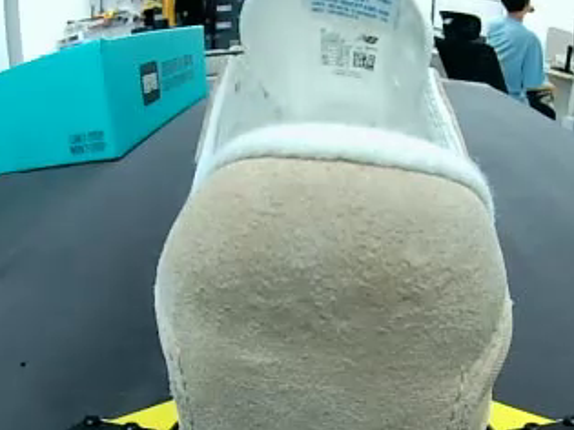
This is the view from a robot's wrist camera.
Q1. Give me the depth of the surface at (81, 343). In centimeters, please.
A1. The depth is 16.8 centimeters.

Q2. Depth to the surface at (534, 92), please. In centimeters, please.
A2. Roughly 173.7 centimeters from the viewpoint.

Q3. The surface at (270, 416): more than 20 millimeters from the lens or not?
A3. yes

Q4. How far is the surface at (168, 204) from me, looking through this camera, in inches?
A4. 11.7 inches.

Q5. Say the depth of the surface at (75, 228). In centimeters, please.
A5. Around 27.6 centimeters.

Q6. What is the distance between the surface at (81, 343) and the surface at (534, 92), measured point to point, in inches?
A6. I'd say 89.4 inches.

